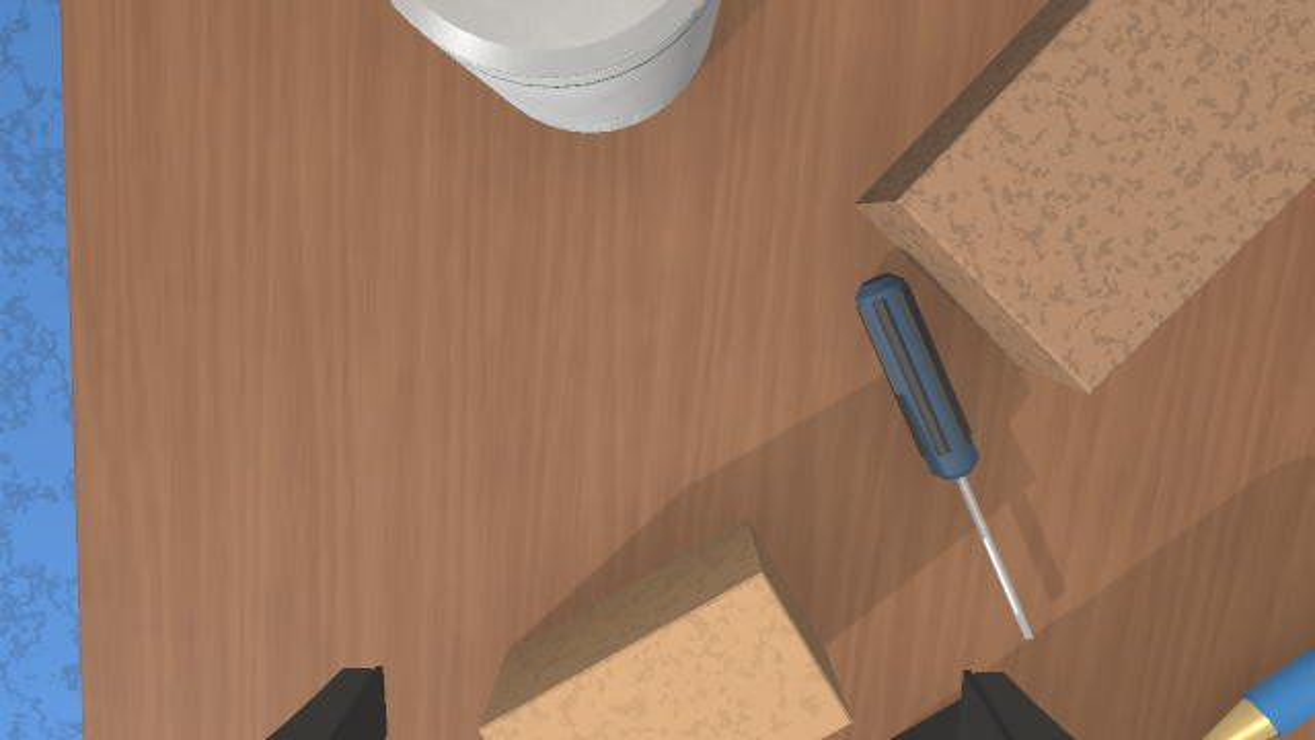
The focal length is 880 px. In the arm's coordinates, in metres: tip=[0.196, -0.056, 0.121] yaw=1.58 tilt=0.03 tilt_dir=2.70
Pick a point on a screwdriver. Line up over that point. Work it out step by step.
Screwdriver: pixel (927, 399)
Spot straight below the gripper: (667, 491)
Offset right in the picture ≈ 0.078 m
Offset up in the picture ≈ 0.033 m
Picture right, in the arm's axes = (cos(yaw), sin(yaw)) = (cos(1.58), sin(1.58)) = (-0.009, 1.000)
Picture up, in the arm's axes = (-sin(yaw), cos(yaw)) = (-1.000, -0.009)
Move = offset right · picture right + offset up · picture up = 0.078 · (-0.009, 1.000) + 0.033 · (-1.000, -0.009) = (-0.034, 0.078) m
New position = tip + move = (0.196, -0.056) + (-0.034, 0.078) = (0.162, 0.022) m
Distance to move = √((-0.034)² + 0.078²) = 0.085 m
Lined up before the move (within 0.02 m)? 0.085 ≥ 0.02, so no
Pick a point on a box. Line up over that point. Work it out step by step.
Box: pixel (1106, 171)
Spot straight below the gripper: (667, 491)
Offset right in the picture ≈ 0.109 m
Offset up in the picture ≈ 0.099 m
Picture right, in the arm's axes = (cos(yaw), sin(yaw)) = (cos(1.58), sin(1.58)) = (-0.009, 1.000)
Picture up, in the arm's axes = (-sin(yaw), cos(yaw)) = (-1.000, -0.009)
Move = offset right · picture right + offset up · picture up = 0.109 · (-0.009, 1.000) + 0.099 · (-1.000, -0.009) = (-0.100, 0.108) m
New position = tip + move = (0.196, -0.056) + (-0.100, 0.108) = (0.096, 0.052) m
Distance to move = √((-0.100)² + 0.108²) = 0.147 m
Lined up before the move (within 0.02 m)? 0.147 ≥ 0.02, so no
